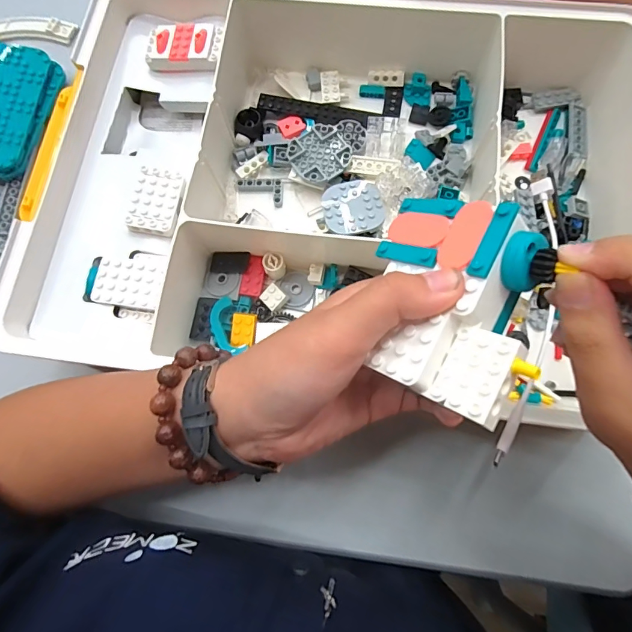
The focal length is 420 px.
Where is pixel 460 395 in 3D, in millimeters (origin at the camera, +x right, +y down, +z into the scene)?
(52, 28, 150)

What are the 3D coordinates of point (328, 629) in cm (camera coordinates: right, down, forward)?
(0.6, 14.8, 20.7)

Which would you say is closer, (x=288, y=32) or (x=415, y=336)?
(x=415, y=336)

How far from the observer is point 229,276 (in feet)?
1.07

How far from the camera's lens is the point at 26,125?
36.8 cm

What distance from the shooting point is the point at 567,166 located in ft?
1.08

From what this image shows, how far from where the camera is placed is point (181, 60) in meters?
0.32

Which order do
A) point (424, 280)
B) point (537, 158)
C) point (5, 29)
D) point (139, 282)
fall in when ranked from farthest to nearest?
point (5, 29) → point (537, 158) → point (139, 282) → point (424, 280)

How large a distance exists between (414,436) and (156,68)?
35.5cm

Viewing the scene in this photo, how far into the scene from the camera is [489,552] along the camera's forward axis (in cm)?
29.7

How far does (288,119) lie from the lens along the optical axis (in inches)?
14.05

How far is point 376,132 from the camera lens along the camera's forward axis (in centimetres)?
34.0

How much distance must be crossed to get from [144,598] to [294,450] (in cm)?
9.4

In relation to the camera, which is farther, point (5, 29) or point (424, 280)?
point (5, 29)

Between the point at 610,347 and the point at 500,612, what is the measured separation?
0.87 meters

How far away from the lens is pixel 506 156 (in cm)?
33.8

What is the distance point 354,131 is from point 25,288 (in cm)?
27.3

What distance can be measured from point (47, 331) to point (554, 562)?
14.98 inches

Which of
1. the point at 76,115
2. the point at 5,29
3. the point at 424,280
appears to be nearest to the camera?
the point at 424,280

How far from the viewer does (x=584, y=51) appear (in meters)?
0.32

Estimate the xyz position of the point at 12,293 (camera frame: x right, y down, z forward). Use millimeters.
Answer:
(-194, -15, 273)

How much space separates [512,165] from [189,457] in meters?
0.33

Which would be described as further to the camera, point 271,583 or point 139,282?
point 139,282
